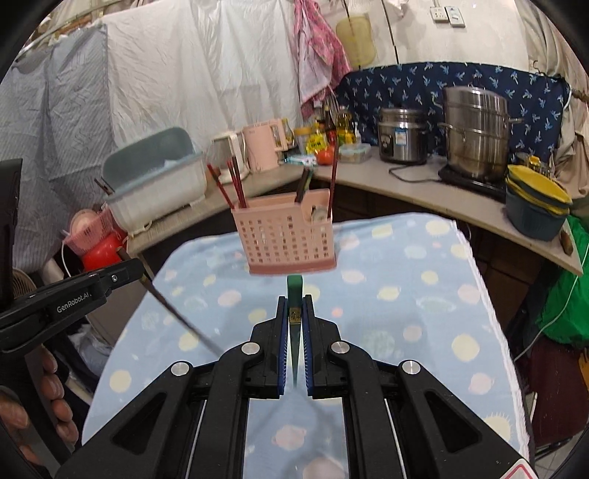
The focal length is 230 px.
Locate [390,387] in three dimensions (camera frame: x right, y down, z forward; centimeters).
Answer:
(3.1, 4.6, 6.1)

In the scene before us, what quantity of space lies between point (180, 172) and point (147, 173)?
0.263 meters

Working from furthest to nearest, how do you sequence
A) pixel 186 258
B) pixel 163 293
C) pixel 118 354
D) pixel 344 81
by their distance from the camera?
1. pixel 344 81
2. pixel 186 258
3. pixel 163 293
4. pixel 118 354

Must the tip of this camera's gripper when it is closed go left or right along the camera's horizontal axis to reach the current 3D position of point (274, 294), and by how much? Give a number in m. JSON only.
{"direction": "left", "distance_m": 0.042}

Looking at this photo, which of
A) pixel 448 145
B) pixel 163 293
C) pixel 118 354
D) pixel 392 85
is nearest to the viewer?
pixel 118 354

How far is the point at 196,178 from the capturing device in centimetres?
74.7

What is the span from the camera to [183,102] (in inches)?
31.03

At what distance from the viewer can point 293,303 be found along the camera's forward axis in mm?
114

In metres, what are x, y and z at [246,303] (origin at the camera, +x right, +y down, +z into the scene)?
(-0.094, 0.105, 0.417)

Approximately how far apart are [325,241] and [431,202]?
15.70 inches

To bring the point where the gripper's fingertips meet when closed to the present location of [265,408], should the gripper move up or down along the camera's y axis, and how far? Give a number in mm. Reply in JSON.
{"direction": "down", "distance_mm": 174}

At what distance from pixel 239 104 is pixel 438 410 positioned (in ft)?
4.190

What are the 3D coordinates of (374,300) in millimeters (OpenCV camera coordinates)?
(131, 88, 361)

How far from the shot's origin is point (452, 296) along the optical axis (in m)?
0.318

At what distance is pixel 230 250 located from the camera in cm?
55.4

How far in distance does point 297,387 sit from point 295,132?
1186 mm

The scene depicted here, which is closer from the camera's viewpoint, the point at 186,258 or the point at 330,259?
the point at 330,259

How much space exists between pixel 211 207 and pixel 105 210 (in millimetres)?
462

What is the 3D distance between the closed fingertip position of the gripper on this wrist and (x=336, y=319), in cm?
24.3

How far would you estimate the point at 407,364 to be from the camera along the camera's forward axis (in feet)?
0.209

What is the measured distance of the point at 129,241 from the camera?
64.0cm

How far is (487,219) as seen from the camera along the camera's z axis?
1.526 ft

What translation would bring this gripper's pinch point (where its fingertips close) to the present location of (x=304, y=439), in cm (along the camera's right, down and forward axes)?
(0.9, 19.2, 7.3)

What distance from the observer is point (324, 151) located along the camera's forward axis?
3.307ft

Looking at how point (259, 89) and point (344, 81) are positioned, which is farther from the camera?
point (344, 81)

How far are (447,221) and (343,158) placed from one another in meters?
0.659
